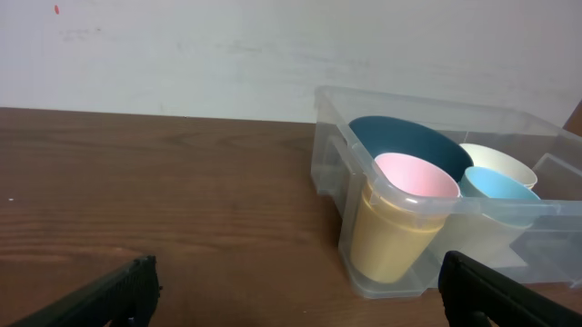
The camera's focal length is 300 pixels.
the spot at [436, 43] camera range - 615mm
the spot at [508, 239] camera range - 268mm
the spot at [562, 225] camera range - 261mm
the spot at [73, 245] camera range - 290mm
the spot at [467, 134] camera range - 513mm
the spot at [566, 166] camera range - 422mm
